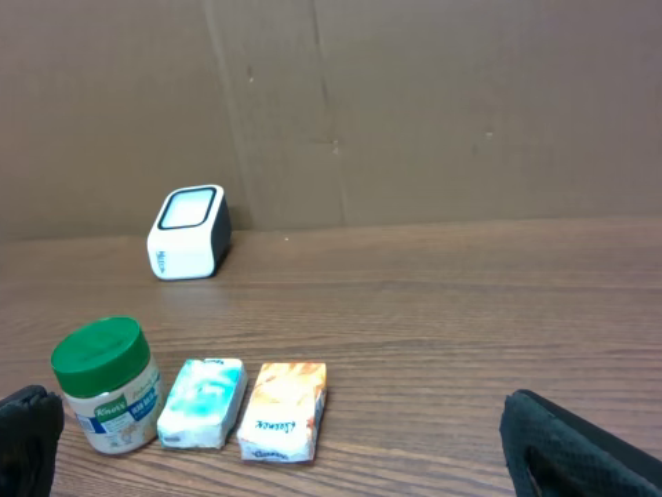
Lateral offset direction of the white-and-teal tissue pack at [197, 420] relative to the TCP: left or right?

The white-and-teal tissue pack at [197, 420] is positioned to the gripper's left.

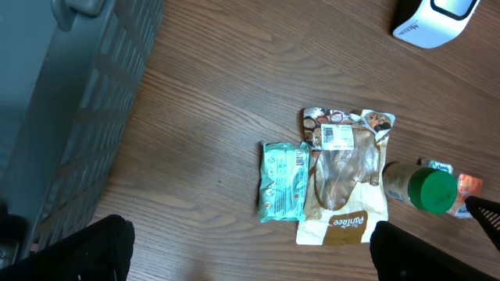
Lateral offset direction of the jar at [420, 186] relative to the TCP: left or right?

The jar at [420, 186] is positioned to the gripper's right.

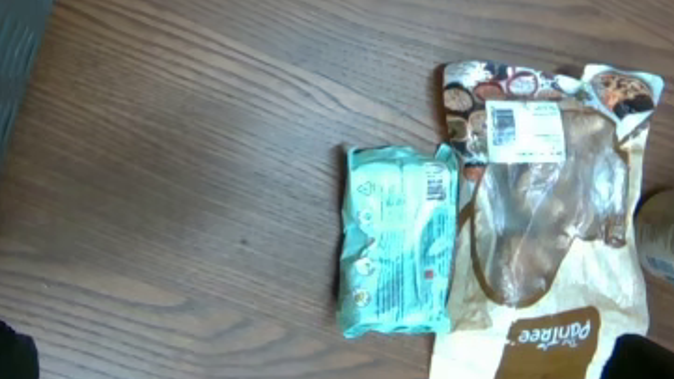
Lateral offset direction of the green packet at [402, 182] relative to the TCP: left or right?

The green packet at [402, 182] is positioned to the gripper's right.

